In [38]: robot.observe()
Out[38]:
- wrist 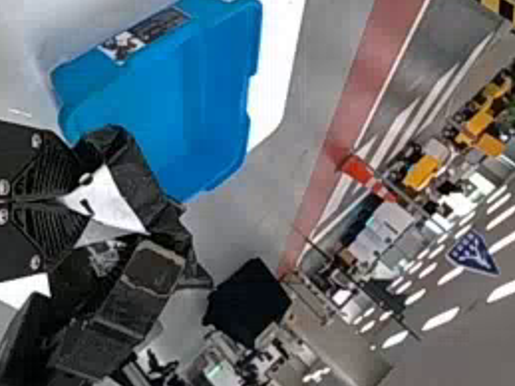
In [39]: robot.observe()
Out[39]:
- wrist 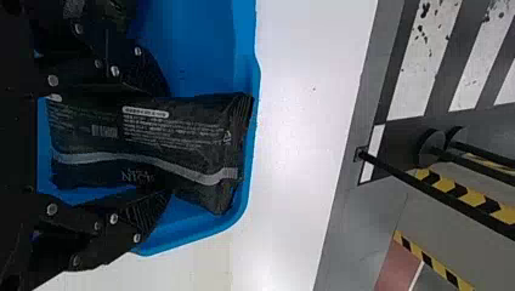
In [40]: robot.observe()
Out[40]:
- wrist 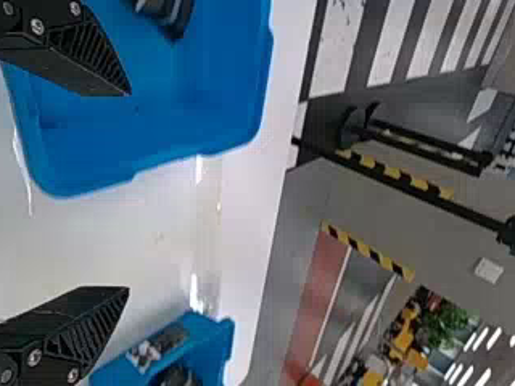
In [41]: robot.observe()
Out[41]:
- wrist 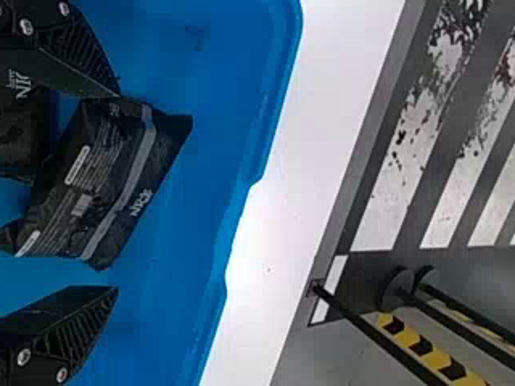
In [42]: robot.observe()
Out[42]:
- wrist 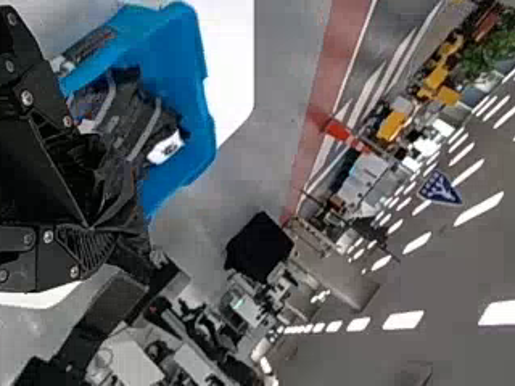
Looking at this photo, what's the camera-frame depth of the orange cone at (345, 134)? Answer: 483.5 cm
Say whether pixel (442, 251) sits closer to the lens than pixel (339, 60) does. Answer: Nope
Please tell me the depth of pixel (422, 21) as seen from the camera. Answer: 600.9 cm
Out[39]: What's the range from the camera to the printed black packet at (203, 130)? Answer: 14.6 cm
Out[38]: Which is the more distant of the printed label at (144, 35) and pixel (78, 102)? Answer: The printed label at (144, 35)
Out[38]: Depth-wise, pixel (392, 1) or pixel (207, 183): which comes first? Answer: Pixel (207, 183)
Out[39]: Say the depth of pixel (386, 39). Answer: 136.9 cm
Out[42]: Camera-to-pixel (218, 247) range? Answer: 496.3 cm
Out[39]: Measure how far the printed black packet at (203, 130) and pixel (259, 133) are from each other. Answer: 12.4 cm
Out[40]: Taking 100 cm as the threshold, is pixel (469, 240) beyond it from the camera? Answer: Yep
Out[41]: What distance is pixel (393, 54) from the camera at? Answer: 150.6 cm
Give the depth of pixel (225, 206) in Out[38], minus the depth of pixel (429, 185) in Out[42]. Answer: -98.5 cm
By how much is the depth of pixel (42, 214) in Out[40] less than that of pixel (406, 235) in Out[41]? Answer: 181.8 cm
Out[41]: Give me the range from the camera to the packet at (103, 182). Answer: 21.3 cm
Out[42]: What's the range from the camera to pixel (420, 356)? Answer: 418.4 cm
